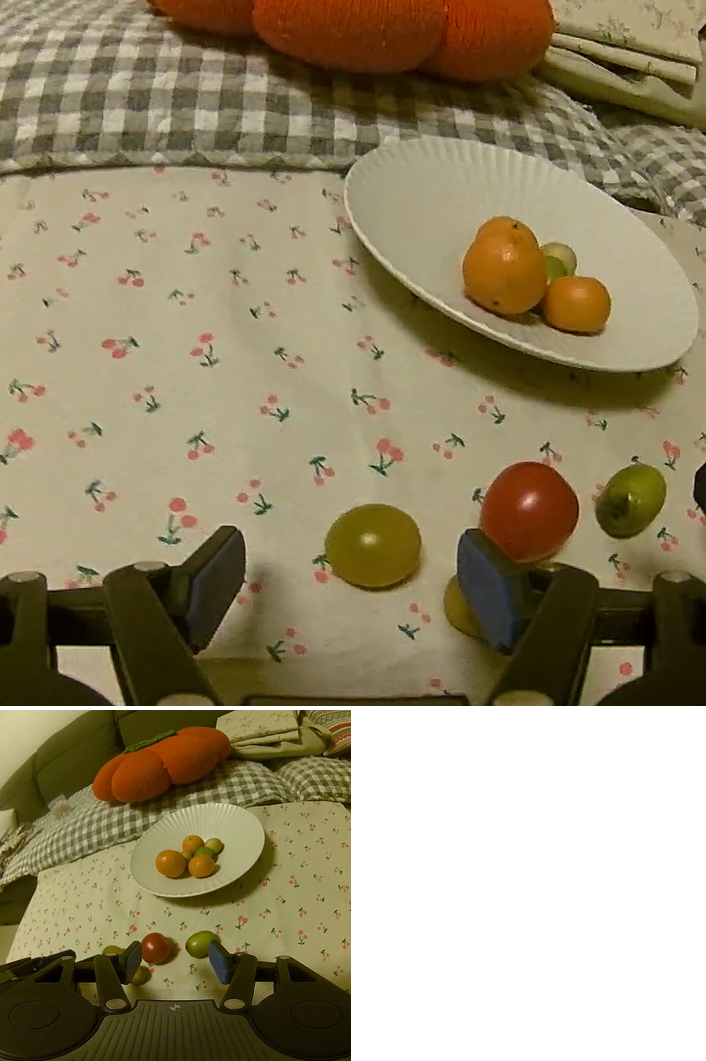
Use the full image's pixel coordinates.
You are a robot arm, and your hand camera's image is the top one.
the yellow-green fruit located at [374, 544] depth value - 18.5 centimetres
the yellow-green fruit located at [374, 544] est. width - 3.3 centimetres
